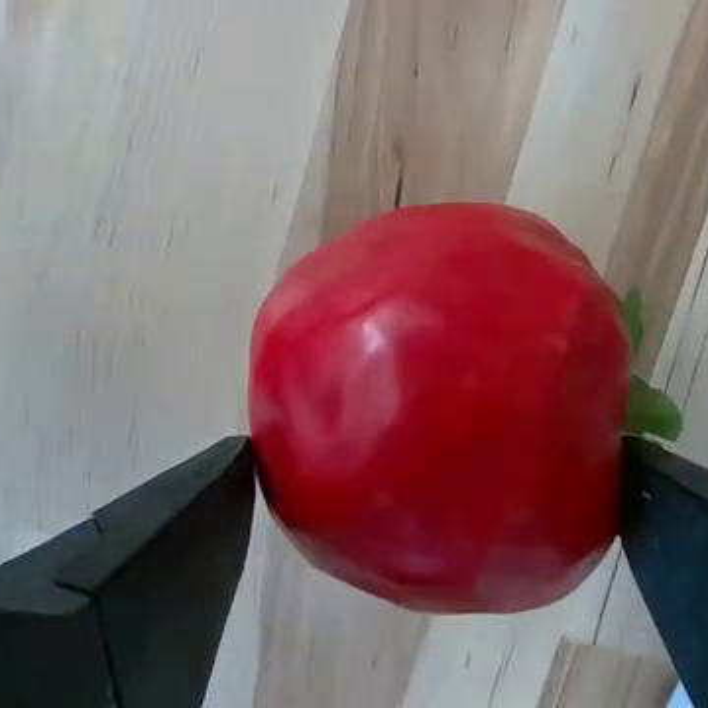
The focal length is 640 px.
What distance is the red tomato at pixel (435, 394) from the camera at? The depth of the red tomato at pixel (435, 394) is 8.2 cm.
I need the width of the red tomato at pixel (435, 394). The width across the red tomato at pixel (435, 394) works out to 5.6 cm.
